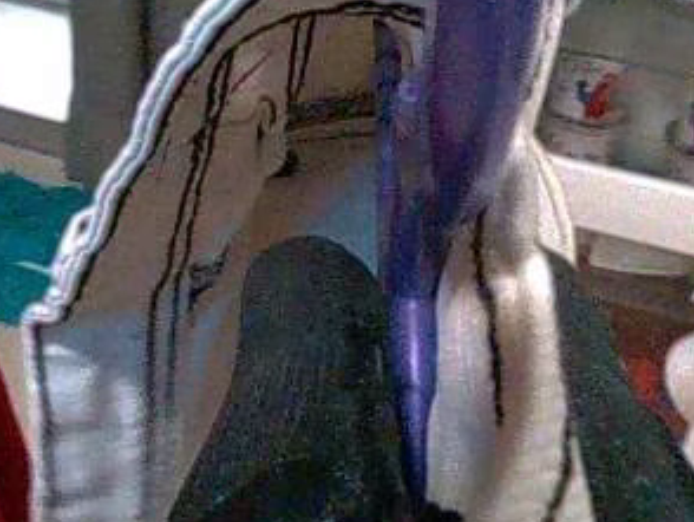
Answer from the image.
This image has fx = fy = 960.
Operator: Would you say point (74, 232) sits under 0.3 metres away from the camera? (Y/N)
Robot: Y.
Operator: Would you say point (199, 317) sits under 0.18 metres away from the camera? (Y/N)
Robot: Y.
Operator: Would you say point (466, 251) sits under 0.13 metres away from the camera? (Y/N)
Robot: Y.
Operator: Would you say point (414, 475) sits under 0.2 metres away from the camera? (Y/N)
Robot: Y.
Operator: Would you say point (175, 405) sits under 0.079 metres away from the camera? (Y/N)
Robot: N.
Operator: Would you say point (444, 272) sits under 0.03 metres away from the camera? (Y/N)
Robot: N.
